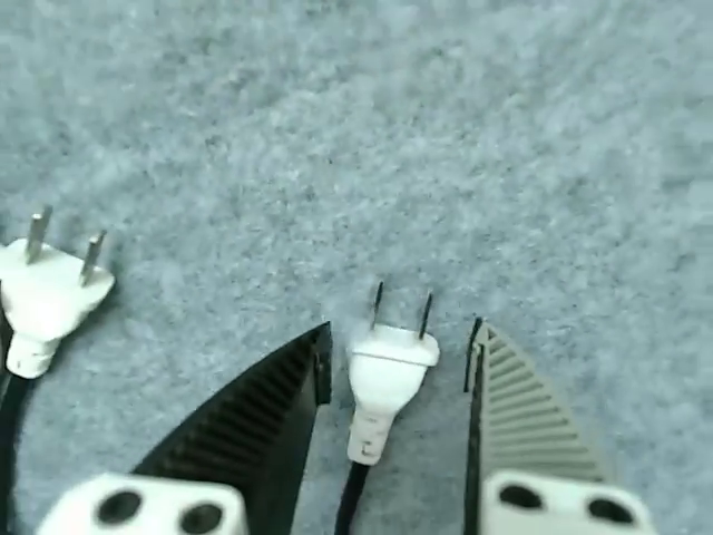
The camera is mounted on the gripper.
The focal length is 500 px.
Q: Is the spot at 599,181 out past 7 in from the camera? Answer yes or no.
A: no
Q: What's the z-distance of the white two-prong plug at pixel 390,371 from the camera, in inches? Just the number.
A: 5.1
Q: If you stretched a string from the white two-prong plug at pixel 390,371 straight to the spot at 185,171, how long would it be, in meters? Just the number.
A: 0.070
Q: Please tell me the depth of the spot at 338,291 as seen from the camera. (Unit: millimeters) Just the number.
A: 129
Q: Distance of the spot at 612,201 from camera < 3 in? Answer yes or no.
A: no
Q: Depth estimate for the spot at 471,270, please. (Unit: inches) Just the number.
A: 5.0
